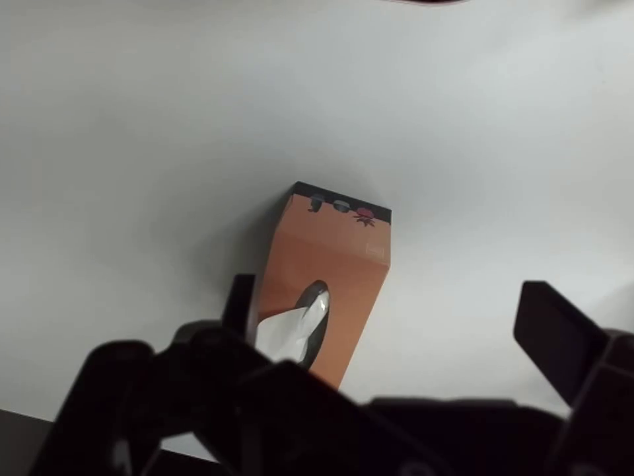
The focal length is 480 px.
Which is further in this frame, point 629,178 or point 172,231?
point 172,231

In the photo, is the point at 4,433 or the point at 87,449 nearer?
the point at 87,449

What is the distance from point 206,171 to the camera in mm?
572

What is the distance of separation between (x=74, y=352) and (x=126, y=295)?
17.5 centimetres

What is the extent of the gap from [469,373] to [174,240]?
17.53 inches

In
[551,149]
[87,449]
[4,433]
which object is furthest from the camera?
[4,433]

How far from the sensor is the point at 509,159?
0.522 meters

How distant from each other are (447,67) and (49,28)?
41.8cm

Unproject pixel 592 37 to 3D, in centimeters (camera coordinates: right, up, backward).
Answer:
(25.2, 18.4, -45.5)

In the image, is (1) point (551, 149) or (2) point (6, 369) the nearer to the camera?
(1) point (551, 149)

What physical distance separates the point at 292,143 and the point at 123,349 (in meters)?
0.454

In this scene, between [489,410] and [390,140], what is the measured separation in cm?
45.4

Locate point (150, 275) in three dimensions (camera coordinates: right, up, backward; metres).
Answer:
(-0.233, -0.052, -0.666)

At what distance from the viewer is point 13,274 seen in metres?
0.699

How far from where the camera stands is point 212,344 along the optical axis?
11.2 cm

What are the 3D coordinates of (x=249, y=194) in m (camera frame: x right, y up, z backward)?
(-0.082, 0.053, -0.581)

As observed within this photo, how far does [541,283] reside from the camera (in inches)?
5.88

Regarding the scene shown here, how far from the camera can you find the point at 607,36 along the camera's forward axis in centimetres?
45.3

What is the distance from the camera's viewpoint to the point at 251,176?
0.569m

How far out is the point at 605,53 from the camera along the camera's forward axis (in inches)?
18.13

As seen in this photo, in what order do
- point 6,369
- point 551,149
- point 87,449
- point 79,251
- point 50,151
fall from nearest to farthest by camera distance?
point 87,449, point 551,149, point 50,151, point 79,251, point 6,369

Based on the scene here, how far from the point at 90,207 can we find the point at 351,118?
1.173 ft

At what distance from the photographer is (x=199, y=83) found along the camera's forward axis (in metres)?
0.519
